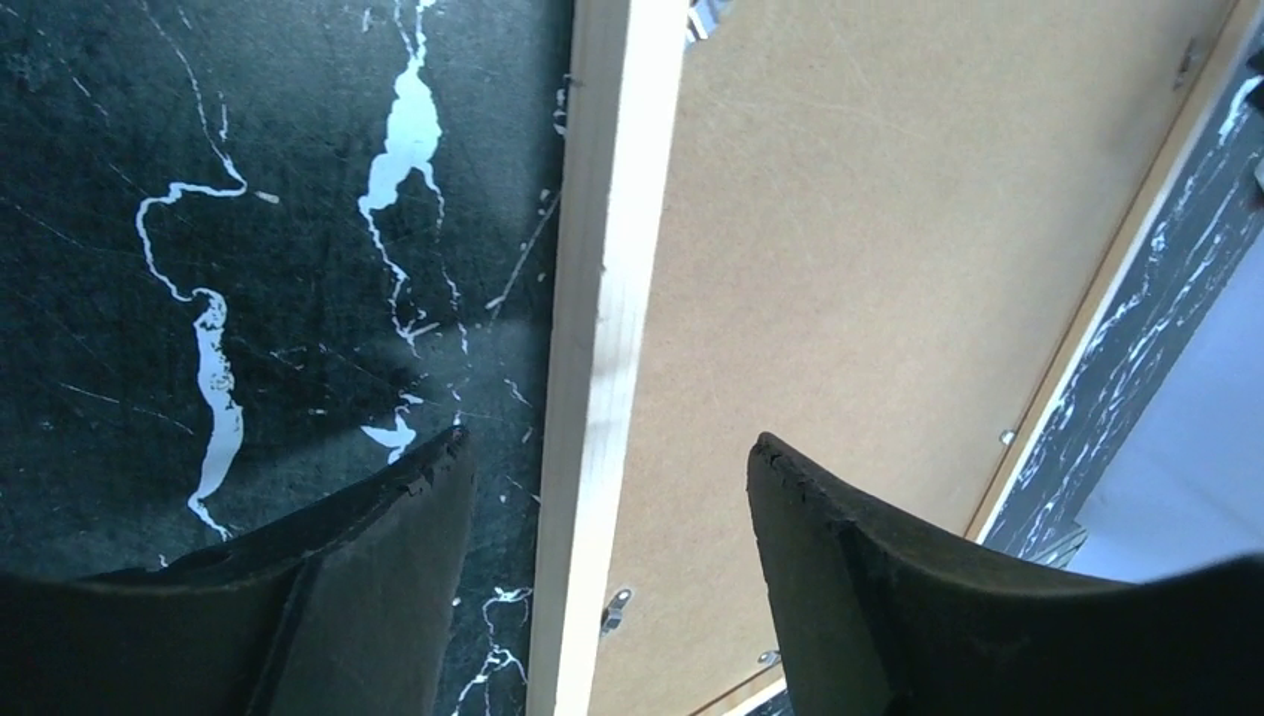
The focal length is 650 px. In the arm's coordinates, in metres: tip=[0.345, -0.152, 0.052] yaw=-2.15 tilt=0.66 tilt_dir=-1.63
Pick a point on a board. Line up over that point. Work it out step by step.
Board: pixel (918, 142)
Spot straight below the gripper: (557, 390)
Offset right in the picture ≈ 0.130 m
Offset up in the picture ≈ 0.047 m
Picture right, in the arm's axes = (cos(yaw), sin(yaw)) = (cos(-2.15), sin(-2.15)) = (-0.547, -0.837)
Picture up, in the arm's axes = (-sin(yaw), cos(yaw)) = (0.837, -0.547)
Move = offset right × picture right + offset up × picture up = 0.130 × (-0.547, -0.837) + 0.047 × (0.837, -0.547) = (-0.032, -0.135) m
Goal = tip + move = (0.345, -0.152) + (-0.032, -0.135) = (0.313, -0.287) m
Length of the move = √((-0.032)² + (-0.135)²) = 0.139 m
Lined up before moving (within 0.02 m)? 0.139 ≥ 0.02, so no
